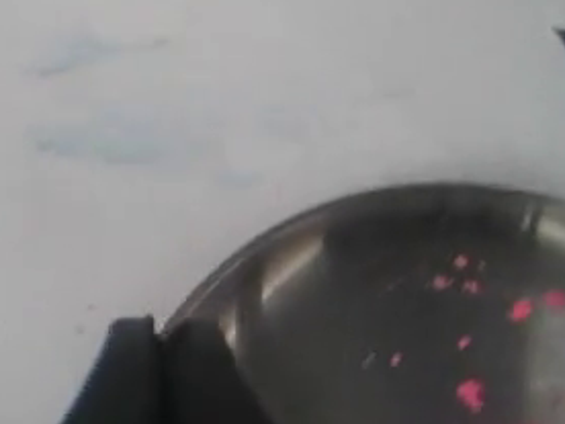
point x=199, y=212 depth estimate: 33 cm
point x=17, y=144 z distance from camera: 32 cm
point x=35, y=123 z-depth: 33 cm
point x=404, y=230 camera distance: 34 cm
point x=17, y=144–point x=152, y=345 distance: 23 cm
point x=152, y=345 distance from lens: 11 cm
distance between point x=199, y=212 and point x=271, y=173: 3 cm
depth at point x=549, y=355: 33 cm
